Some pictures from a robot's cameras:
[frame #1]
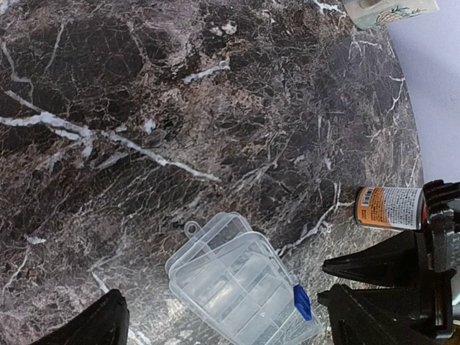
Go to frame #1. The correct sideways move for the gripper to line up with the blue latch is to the right.
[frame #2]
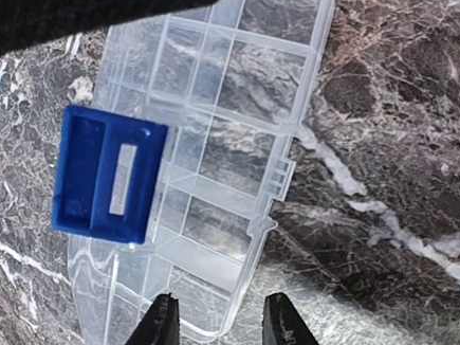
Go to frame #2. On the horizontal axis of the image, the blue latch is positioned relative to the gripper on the left.
